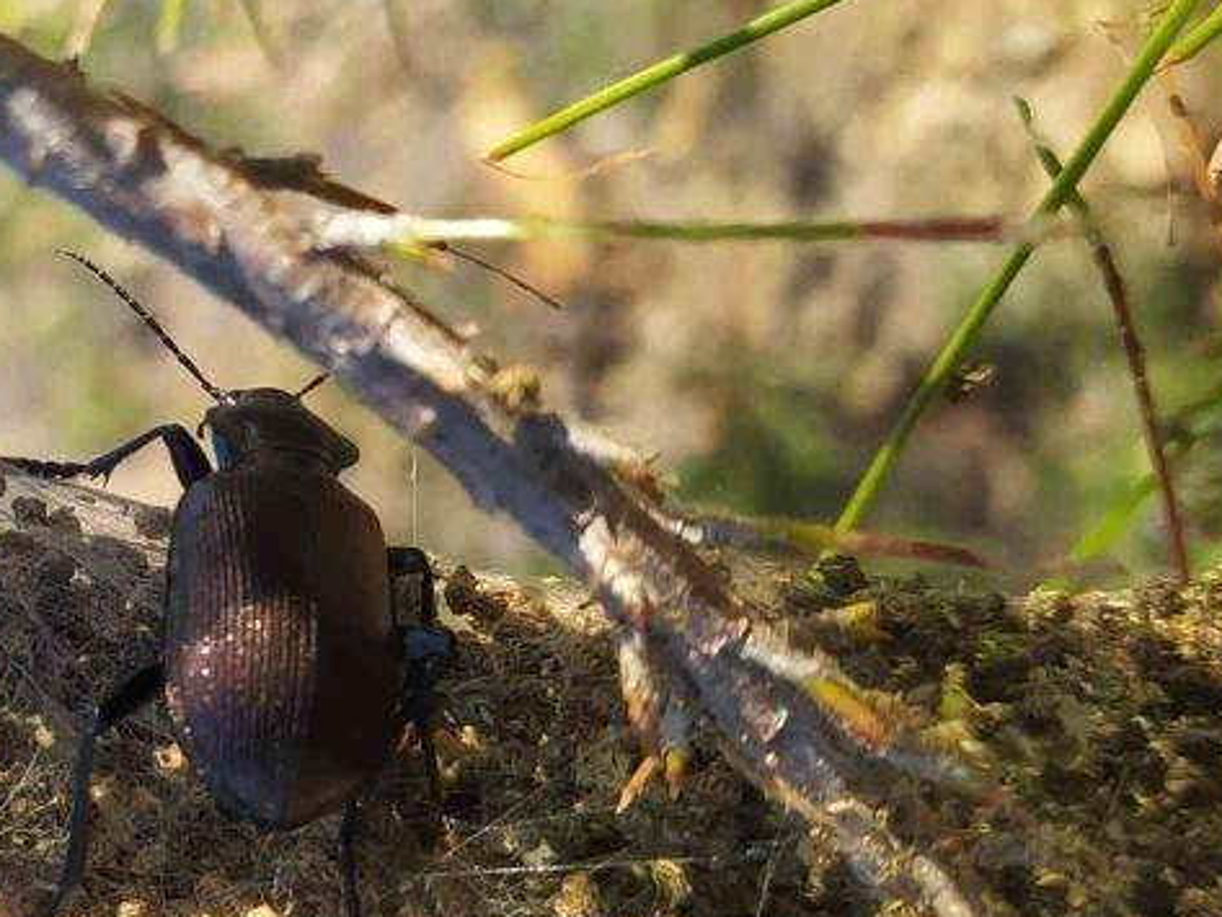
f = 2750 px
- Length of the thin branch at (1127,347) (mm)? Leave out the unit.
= 26
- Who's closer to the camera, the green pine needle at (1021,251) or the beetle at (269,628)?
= green pine needle
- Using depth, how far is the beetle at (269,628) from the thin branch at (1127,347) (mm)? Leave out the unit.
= 52
